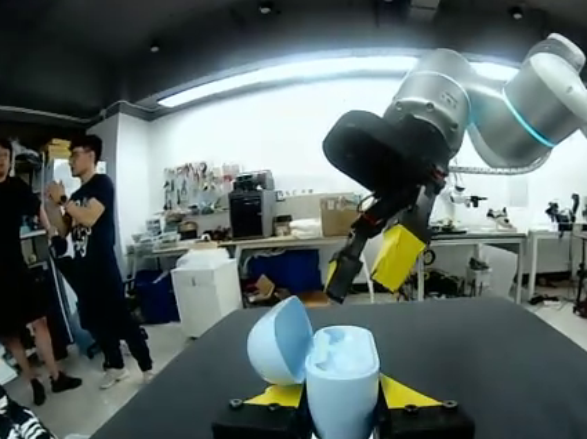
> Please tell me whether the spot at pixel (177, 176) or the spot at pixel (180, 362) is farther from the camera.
The spot at pixel (177, 176).
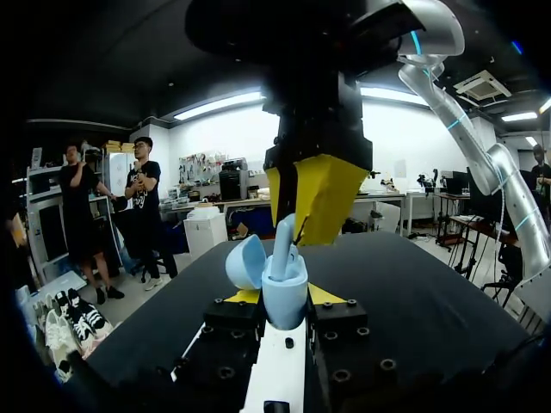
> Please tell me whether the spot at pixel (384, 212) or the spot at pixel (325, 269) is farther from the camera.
The spot at pixel (384, 212).
